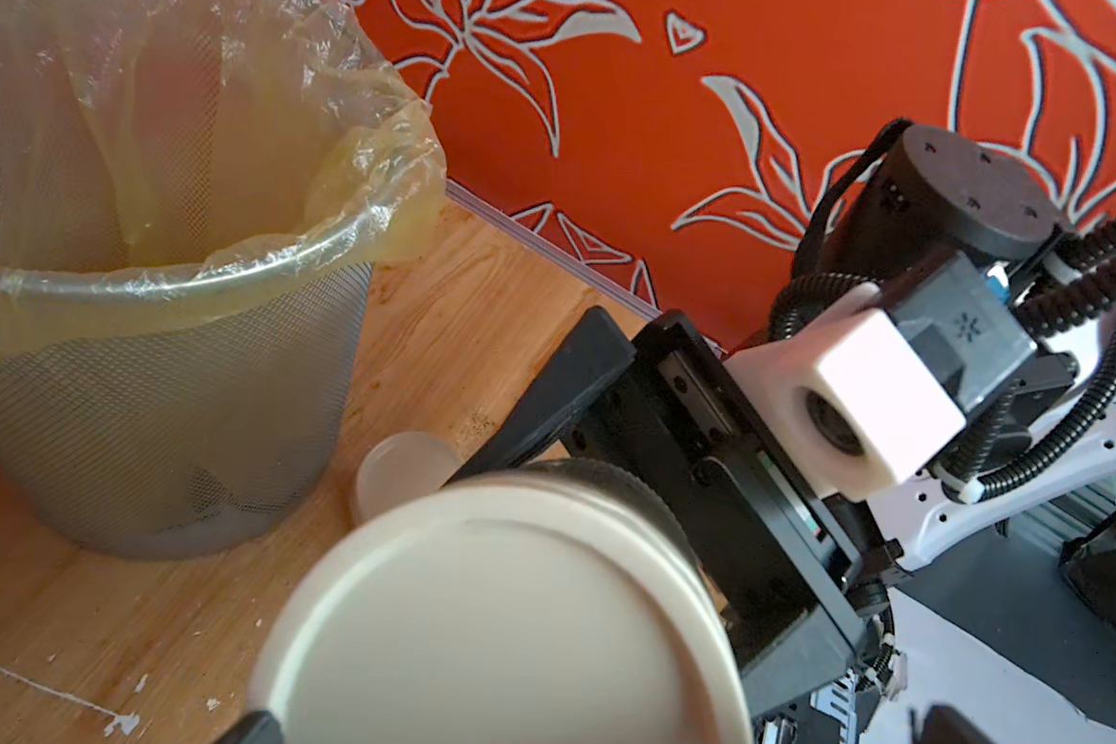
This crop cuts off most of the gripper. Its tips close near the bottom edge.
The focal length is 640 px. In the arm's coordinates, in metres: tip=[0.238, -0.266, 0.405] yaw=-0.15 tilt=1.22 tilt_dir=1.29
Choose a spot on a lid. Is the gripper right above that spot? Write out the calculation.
Lid: at (496, 676)
Spot straight below the gripper: (592, 740)
Offset right in the picture ≈ -0.016 m
Offset up in the picture ≈ 0.007 m
Picture right, in the arm's axes = (cos(yaw), sin(yaw)) = (cos(-0.15), sin(-0.15)) = (0.989, -0.149)
Picture up, in the arm's axes = (-sin(yaw), cos(yaw)) = (0.149, 0.989)
Move = offset right × picture right + offset up × picture up = -0.016 × (0.989, -0.149) + 0.007 × (0.149, 0.989) = (-0.015, 0.009) m
New position = tip + move = (0.238, -0.266) + (-0.015, 0.009) = (0.223, -0.257) m
Distance to move = √((-0.015)² + 0.009²) = 0.017 m
Lined up (within 0.02 m)? 0.017 < 0.02, so yes
